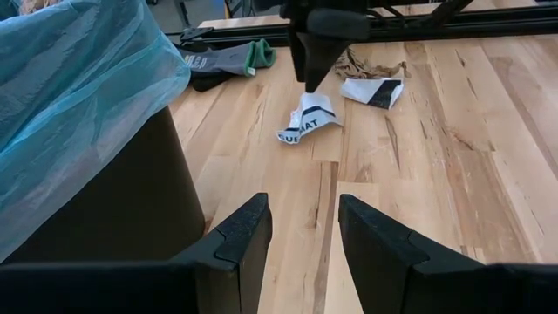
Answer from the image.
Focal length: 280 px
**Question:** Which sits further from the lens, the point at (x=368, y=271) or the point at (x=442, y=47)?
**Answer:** The point at (x=442, y=47).

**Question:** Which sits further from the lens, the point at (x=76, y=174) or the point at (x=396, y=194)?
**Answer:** The point at (x=396, y=194).

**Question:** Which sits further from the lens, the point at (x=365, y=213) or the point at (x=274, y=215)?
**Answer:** The point at (x=274, y=215).

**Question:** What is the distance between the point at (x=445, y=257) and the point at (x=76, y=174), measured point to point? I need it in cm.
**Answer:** Approx. 16.2 cm.

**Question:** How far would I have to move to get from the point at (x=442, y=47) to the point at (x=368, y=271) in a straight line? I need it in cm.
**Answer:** Approx. 54.8 cm.

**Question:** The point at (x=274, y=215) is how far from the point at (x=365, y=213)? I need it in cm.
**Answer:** Approx. 22.7 cm.

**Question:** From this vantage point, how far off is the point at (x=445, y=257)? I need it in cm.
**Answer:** Approx. 6.0 cm.

